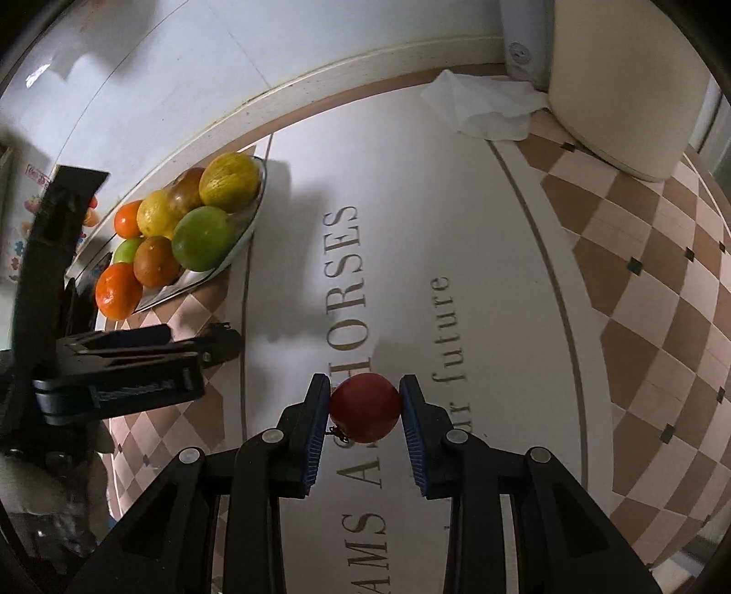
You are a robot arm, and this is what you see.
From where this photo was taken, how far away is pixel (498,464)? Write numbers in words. seven centimetres
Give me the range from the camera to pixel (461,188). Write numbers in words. eighteen centimetres
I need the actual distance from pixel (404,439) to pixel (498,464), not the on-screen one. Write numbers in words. nine centimetres
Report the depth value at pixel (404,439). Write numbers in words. fifteen centimetres
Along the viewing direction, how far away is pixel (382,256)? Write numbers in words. nineteen centimetres
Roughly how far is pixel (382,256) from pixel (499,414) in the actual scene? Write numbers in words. twelve centimetres
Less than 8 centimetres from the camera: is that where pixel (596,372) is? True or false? false
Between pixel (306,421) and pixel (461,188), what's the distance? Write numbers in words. eighteen centimetres
